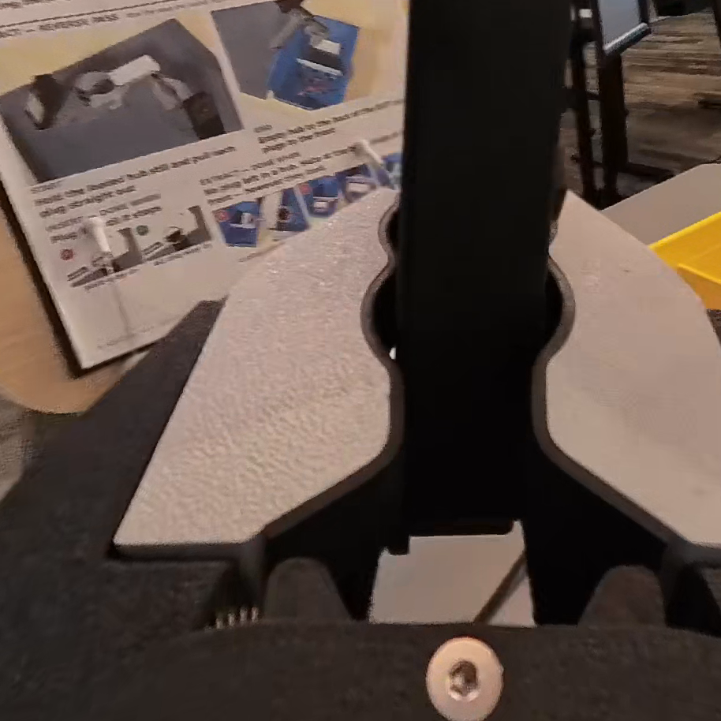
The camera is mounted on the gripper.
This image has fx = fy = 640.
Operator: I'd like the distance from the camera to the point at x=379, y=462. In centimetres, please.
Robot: 7.5 centimetres.
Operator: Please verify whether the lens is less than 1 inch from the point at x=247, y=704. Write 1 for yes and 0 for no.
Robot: 0
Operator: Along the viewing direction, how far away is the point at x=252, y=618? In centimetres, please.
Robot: 7.5 centimetres.
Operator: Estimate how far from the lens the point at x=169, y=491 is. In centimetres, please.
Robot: 7.6 centimetres.
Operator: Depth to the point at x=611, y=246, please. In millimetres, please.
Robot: 100 millimetres.
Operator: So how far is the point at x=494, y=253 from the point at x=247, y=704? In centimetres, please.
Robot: 5.5 centimetres.
